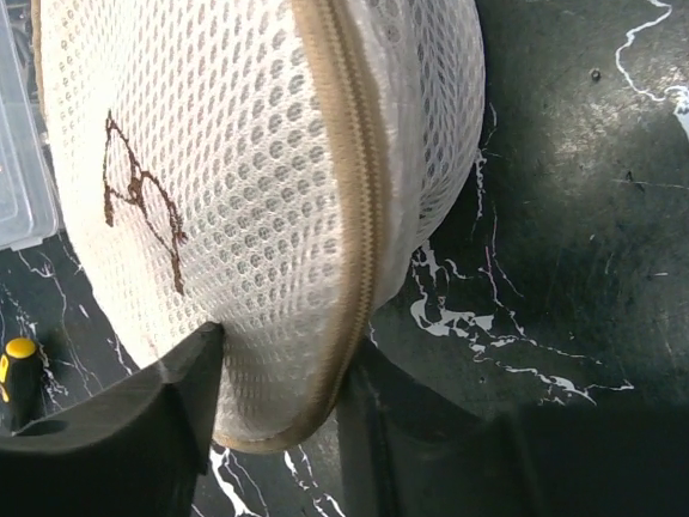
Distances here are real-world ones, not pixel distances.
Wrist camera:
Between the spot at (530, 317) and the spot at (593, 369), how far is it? The distance separating the spot at (593, 369) and the spot at (530, 317) is roughly 26mm.
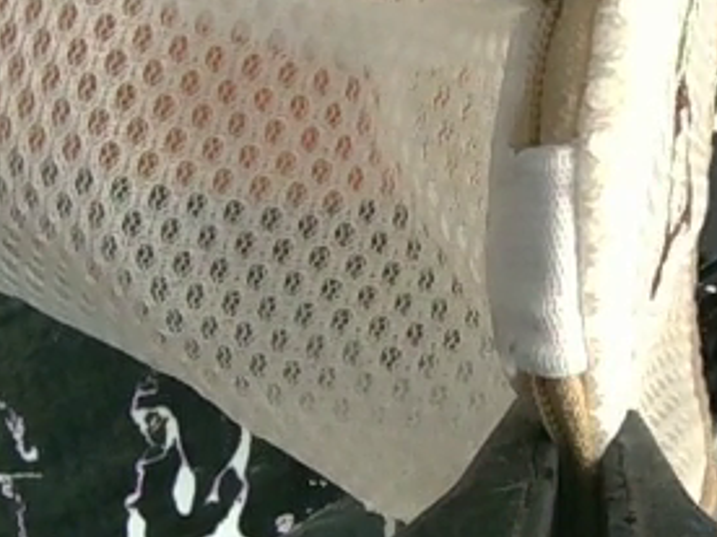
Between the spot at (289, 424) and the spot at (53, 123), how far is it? The distance separating the spot at (53, 123) and the spot at (289, 424) is roughly 55mm.
